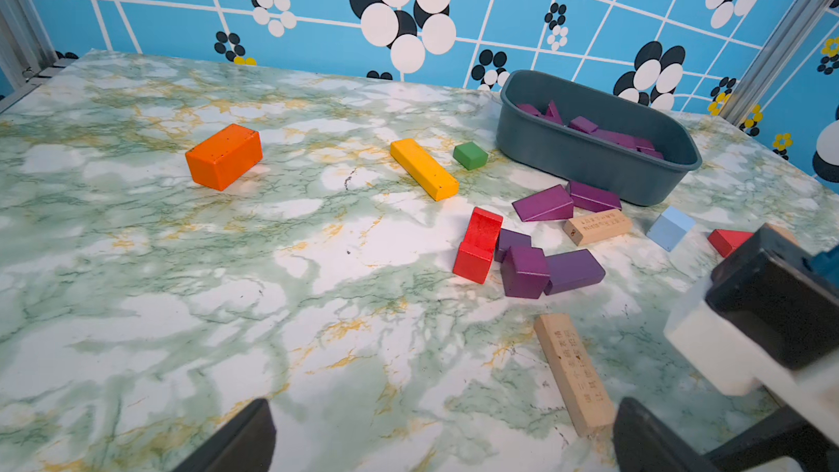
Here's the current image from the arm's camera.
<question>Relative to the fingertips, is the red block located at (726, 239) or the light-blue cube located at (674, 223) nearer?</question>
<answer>The light-blue cube is nearer.</answer>
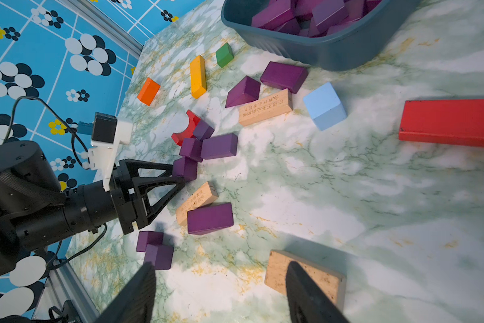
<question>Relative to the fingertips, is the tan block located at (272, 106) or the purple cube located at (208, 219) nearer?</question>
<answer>The purple cube is nearer.</answer>
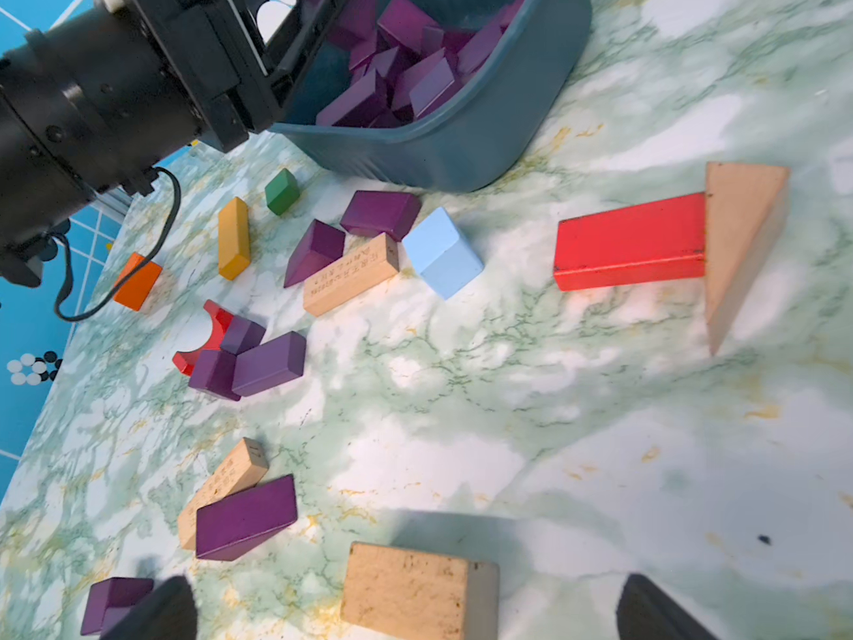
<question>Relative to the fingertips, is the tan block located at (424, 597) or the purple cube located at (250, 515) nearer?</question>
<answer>The tan block is nearer.</answer>
